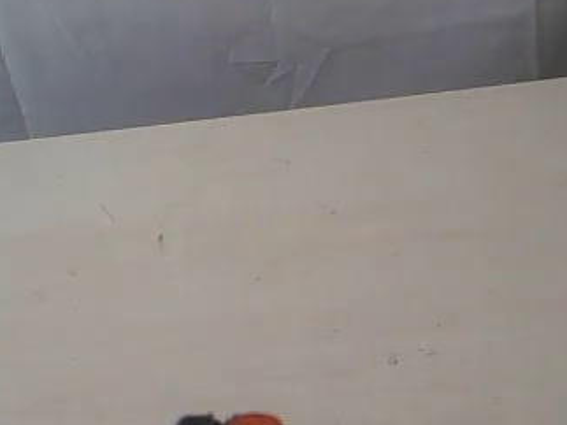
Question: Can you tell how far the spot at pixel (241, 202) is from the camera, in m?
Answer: 0.588

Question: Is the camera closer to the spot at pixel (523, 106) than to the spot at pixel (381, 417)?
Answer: Nope.

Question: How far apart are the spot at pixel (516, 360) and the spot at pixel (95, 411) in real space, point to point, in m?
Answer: 0.205

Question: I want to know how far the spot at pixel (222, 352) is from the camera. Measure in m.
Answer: 0.448

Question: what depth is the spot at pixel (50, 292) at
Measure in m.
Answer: 0.516

